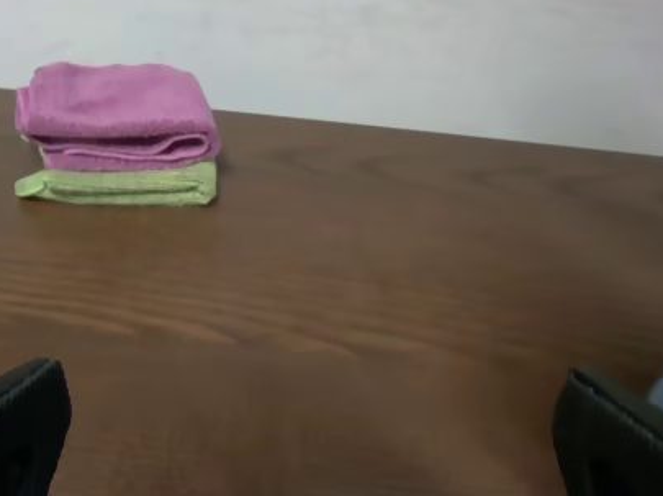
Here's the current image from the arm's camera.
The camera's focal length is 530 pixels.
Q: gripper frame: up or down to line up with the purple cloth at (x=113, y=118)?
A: Down.
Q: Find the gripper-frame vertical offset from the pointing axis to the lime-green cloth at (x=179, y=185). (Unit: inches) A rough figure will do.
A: 4 inches down.
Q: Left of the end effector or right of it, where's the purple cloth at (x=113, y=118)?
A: Left.
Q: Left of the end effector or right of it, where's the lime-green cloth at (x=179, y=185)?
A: Left.
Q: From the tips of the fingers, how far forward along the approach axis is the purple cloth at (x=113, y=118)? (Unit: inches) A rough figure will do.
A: 14 inches.
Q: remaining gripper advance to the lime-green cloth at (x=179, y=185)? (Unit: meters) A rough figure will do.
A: 0.33 meters.
